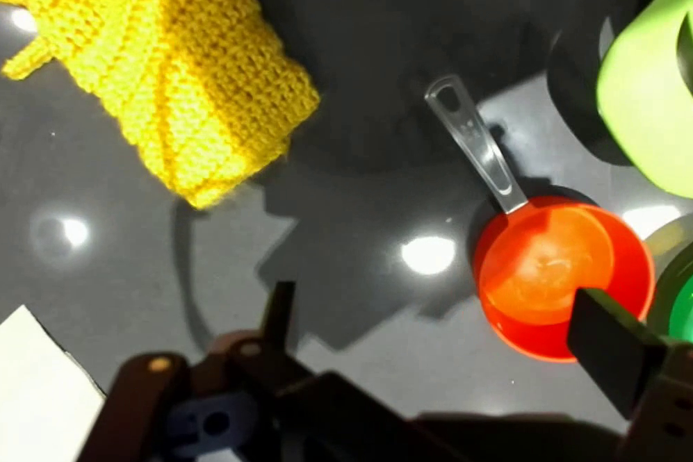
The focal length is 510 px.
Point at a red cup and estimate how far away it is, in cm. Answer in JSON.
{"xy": [546, 267], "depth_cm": 31.1}
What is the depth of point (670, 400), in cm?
9.2
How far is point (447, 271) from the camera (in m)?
0.330
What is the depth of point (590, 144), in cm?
29.9
